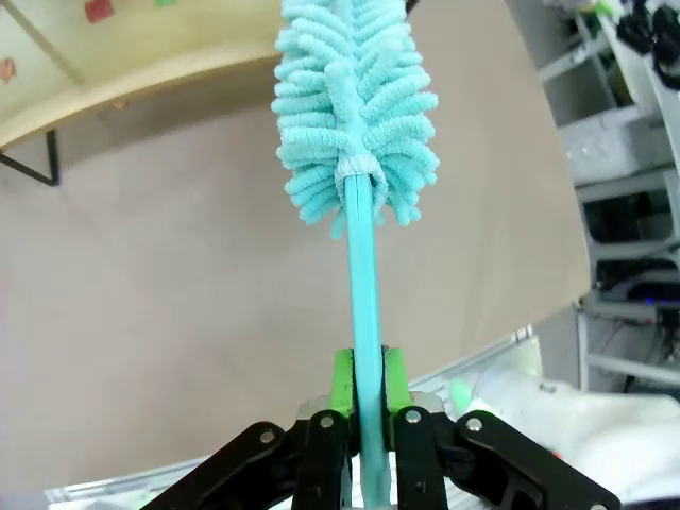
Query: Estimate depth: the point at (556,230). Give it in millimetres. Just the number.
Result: 604
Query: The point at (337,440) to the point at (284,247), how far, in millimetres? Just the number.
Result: 393
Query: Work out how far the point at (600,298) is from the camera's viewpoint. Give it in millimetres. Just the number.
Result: 1658
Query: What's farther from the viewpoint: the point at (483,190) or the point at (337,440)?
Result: point at (483,190)
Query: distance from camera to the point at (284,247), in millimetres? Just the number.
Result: 474
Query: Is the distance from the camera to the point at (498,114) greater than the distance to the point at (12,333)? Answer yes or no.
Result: yes
